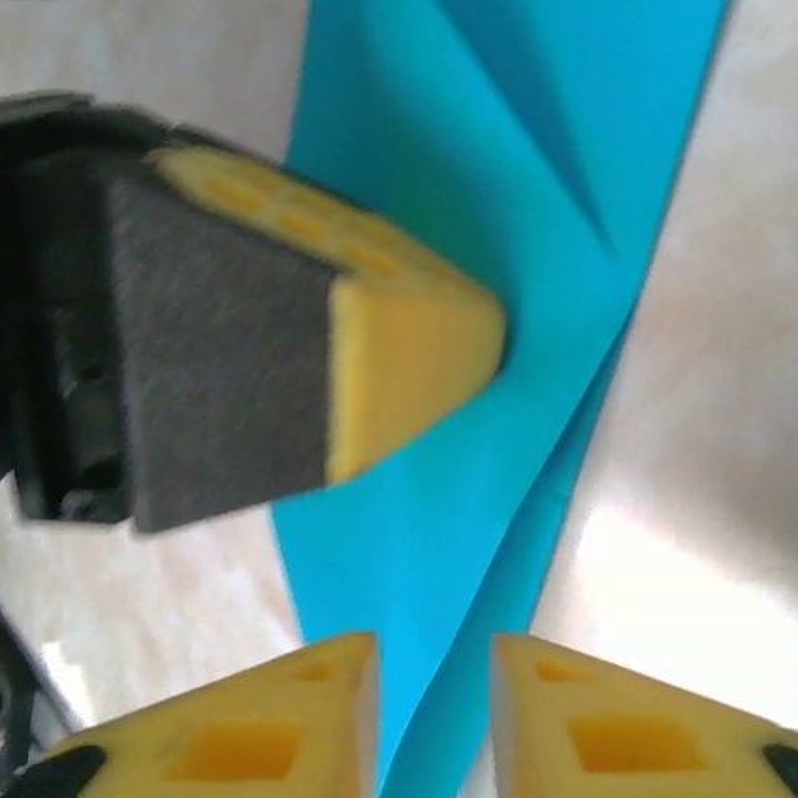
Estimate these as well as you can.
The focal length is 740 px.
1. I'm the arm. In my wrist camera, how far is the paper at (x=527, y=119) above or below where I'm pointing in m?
up 0.059
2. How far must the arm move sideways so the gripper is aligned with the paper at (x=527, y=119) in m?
right 0.017
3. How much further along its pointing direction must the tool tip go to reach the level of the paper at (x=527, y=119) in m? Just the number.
0.070
